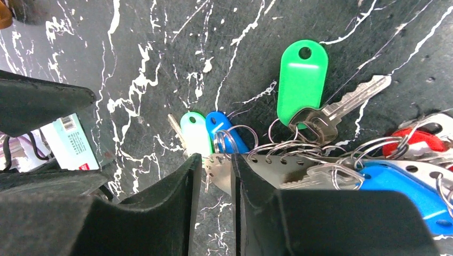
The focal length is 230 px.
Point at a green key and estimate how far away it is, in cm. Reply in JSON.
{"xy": [304, 63], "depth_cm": 11.3}
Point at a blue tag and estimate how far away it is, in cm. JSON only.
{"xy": [217, 122], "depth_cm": 16.6}
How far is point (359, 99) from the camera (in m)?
0.11
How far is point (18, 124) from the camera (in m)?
0.18
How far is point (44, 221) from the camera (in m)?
0.03
